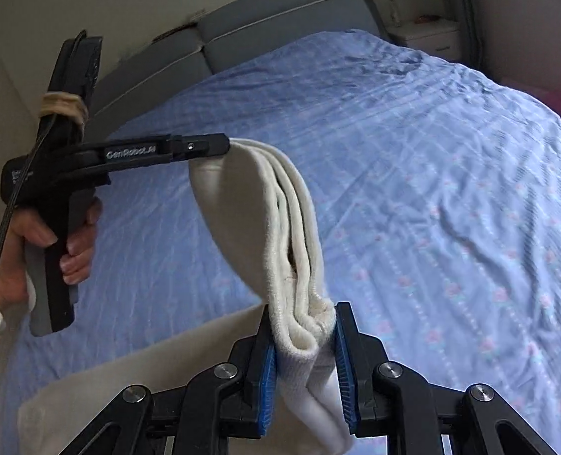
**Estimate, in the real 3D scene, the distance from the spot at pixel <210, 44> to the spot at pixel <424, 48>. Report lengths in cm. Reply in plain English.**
The distance of the spot at pixel <210, 44> from the spot at pixel <424, 48> is about 117.5 cm.

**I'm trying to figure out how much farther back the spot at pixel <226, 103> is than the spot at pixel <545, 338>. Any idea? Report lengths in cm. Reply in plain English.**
The spot at pixel <226, 103> sits deeper in the scene than the spot at pixel <545, 338>, by 83.9 cm.

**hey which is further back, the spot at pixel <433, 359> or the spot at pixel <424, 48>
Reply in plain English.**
Comparing the spot at pixel <424, 48> and the spot at pixel <433, 359>, the more distant object is the spot at pixel <424, 48>.

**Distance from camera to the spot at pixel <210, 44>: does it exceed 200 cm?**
No.

